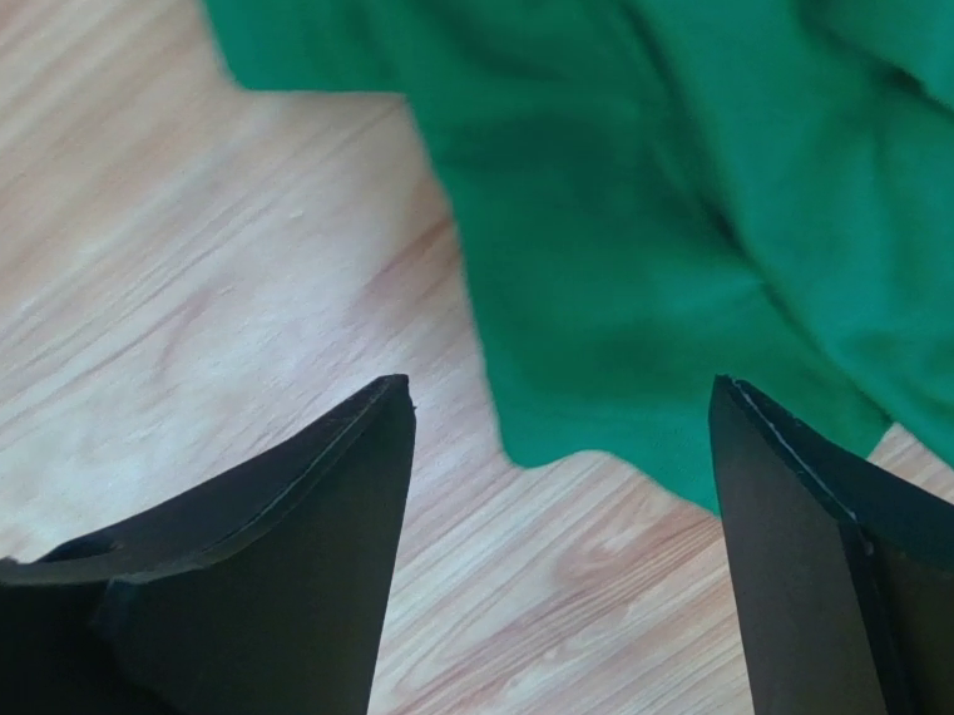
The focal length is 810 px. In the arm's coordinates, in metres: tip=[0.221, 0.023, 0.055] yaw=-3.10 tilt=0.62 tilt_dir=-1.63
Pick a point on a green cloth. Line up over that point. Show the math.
Green cloth: at (820, 93)
Where the gripper would land: (551, 348)
Error right in the image ≈ 0.051 m
Error up in the image ≈ 0.054 m
Image right, in the arm's axes = (cos(yaw), sin(yaw)) = (cos(-3.10), sin(-3.10)) = (-0.999, -0.042)
Image up, in the arm's axes = (-sin(yaw), cos(yaw)) = (0.042, -0.999)
Move = error right × image right + error up × image up = 0.051 × (-0.999, -0.042) + 0.054 × (0.042, -0.999) = (-0.049, -0.056) m
New position = tip + move = (0.221, 0.023) + (-0.049, -0.056) = (0.172, -0.033) m
Length of the move = √((-0.049)² + (-0.056)²) = 0.074 m
Lined up before moving (within 0.02 m)? 0.074 ≥ 0.02, so no
